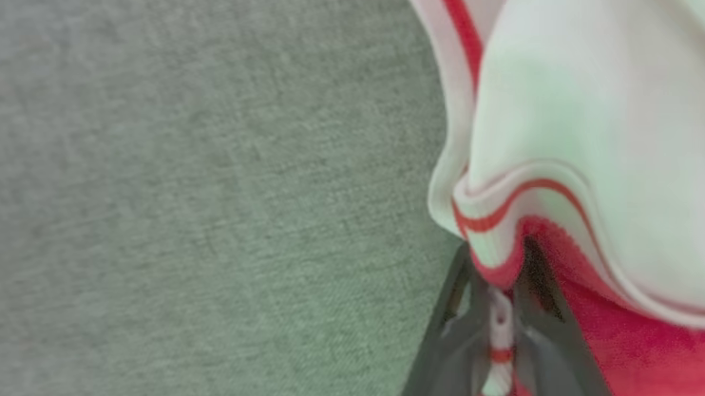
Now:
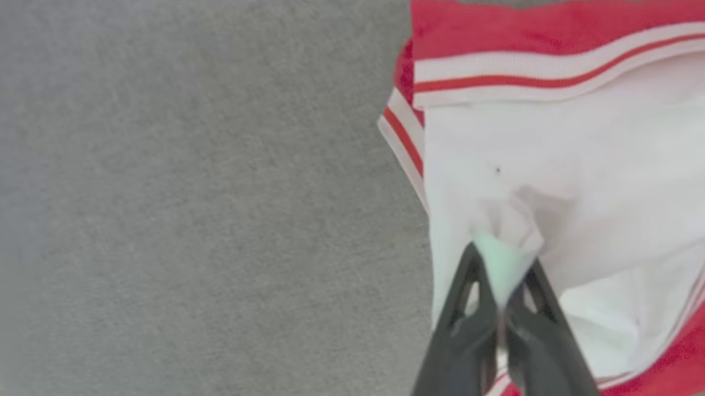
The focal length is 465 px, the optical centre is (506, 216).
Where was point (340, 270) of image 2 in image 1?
[265, 296]
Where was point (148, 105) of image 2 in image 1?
out of view
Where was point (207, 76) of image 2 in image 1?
out of view
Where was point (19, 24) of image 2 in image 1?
out of view
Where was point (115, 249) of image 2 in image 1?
out of view
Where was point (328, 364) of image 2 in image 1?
out of view
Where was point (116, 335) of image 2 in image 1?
out of view
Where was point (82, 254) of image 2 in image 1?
out of view
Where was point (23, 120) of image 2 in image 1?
out of view
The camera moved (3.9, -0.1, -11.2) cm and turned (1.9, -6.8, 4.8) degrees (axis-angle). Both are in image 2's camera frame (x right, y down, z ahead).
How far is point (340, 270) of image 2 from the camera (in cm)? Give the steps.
In image 1: (265, 296)
Lens distortion: small
Without the rotation = (265, 296) rotated by (-1.9, 6.8, -4.8) degrees = (338, 324)
Parallax in y = 324 − 270 = 54 px
Pixels from centre = 324 − 216 = 108 px
Depth = (focal length × move down − pixels from centre × move ahead) ÷ parallax = (465 × (-0.1) − 108 × (-11.2)) ÷ 54 = (-46.5 − (-1209.6)) ÷ 54 = 1163.1 ÷ 54 = 21.5 cm
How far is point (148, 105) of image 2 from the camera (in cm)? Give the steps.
In image 1: out of view, so can't triangulate
Estimated depth ≈ 20.0 cm
